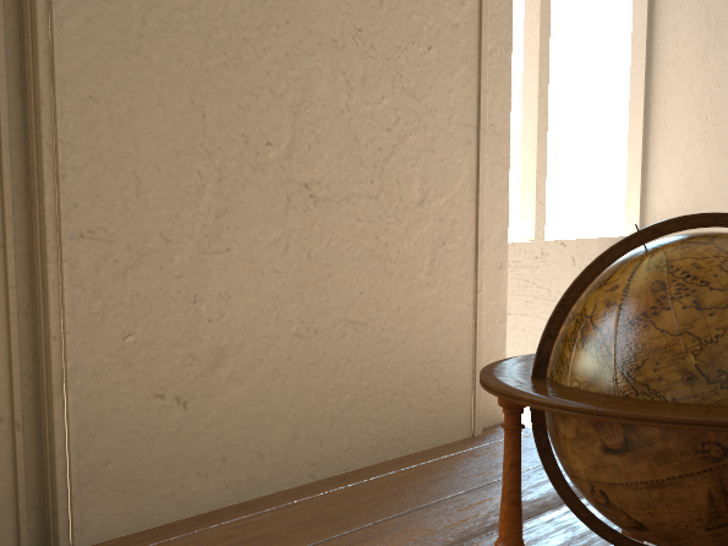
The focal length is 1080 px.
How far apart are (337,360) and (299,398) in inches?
13.5

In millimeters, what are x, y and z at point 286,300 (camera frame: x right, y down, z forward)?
(-391, 140, 5496)

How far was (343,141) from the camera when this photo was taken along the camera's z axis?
19.0 ft

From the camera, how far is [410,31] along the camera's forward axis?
6176mm

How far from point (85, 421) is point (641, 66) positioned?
7603mm

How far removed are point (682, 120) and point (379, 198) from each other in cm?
539

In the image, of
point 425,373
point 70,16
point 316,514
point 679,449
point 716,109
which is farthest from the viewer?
point 716,109

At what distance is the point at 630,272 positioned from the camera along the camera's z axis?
9.70ft

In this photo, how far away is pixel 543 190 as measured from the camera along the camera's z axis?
30.5ft

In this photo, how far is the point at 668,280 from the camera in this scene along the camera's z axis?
285 cm

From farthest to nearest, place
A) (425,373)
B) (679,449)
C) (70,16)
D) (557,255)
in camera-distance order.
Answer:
(557,255) > (425,373) > (70,16) > (679,449)

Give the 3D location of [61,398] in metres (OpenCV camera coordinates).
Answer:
(-1.26, 0.52, 4.47)

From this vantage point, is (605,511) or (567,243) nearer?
(605,511)

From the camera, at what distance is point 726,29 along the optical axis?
33.4 ft

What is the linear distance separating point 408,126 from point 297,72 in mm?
923

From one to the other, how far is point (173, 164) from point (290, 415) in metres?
1.46

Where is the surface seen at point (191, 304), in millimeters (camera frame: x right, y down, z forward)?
(-799, 144, 5005)

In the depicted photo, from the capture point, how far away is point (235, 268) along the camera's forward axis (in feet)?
17.1

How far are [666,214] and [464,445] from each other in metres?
4.86

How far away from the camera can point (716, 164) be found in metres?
10.3

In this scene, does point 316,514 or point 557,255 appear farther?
point 557,255

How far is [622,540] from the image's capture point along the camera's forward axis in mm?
3105

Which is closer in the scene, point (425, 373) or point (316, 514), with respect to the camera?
point (316, 514)
